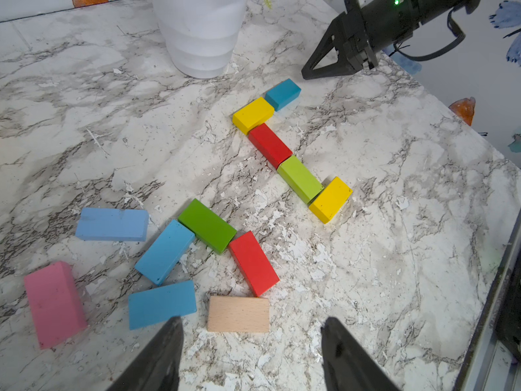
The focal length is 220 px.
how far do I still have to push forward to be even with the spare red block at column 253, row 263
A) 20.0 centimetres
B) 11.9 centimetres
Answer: B
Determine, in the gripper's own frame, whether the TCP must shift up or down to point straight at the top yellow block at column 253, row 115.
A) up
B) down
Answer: A
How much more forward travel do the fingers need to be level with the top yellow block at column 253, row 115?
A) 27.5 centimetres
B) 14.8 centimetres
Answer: A
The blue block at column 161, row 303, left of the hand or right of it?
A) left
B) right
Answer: A
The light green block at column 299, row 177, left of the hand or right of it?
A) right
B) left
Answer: A
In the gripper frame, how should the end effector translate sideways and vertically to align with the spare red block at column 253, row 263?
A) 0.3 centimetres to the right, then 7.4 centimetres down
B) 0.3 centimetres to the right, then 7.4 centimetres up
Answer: A
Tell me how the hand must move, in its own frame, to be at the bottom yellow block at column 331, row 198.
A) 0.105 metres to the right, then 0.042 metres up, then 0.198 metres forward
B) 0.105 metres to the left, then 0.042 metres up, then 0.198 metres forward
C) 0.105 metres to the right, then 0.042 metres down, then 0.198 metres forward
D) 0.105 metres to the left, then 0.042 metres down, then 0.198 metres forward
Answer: C
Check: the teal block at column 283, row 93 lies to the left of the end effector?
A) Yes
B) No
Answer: B
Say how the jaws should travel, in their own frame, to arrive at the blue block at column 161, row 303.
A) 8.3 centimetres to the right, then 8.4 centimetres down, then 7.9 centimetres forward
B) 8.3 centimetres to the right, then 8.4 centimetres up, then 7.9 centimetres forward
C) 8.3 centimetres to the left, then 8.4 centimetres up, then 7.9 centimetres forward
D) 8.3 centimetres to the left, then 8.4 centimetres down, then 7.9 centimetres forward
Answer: D
